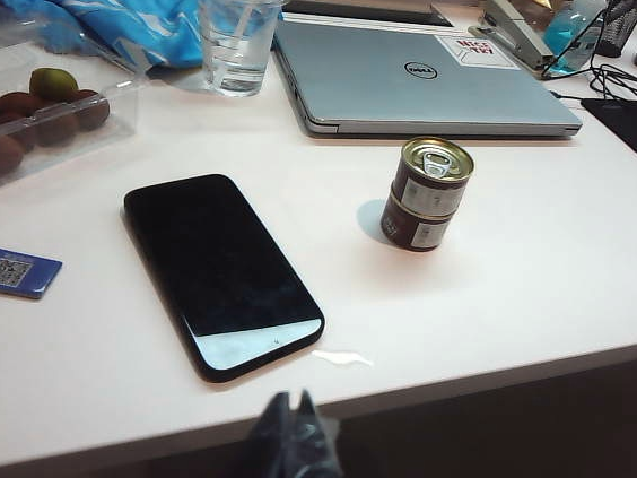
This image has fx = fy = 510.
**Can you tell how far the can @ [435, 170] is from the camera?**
14.5 in

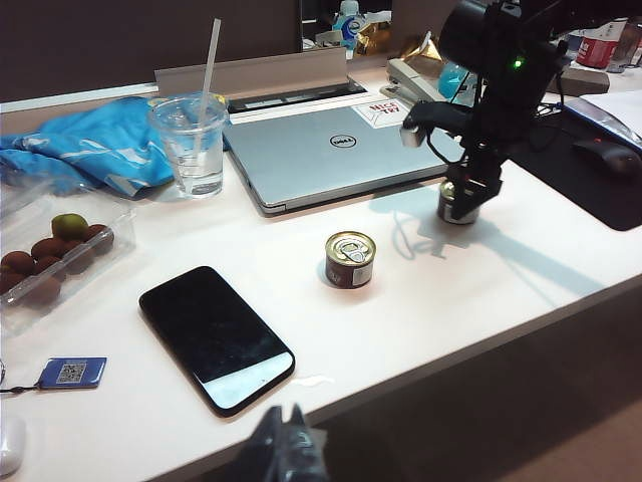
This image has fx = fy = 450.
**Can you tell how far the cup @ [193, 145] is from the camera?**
21.5 in

